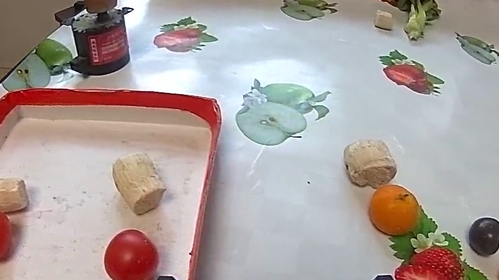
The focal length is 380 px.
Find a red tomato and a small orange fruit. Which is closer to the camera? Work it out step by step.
Red tomato: pixel (129, 258), depth ~ 19.9 cm
Small orange fruit: pixel (394, 210), depth ~ 24.3 cm
Depths: 19.9 < 24.3
Closer: red tomato
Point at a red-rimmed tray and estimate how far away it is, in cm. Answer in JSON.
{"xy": [61, 140], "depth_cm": 28.4}
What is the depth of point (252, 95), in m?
0.350
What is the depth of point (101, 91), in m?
0.286
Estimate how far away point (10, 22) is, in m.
1.437
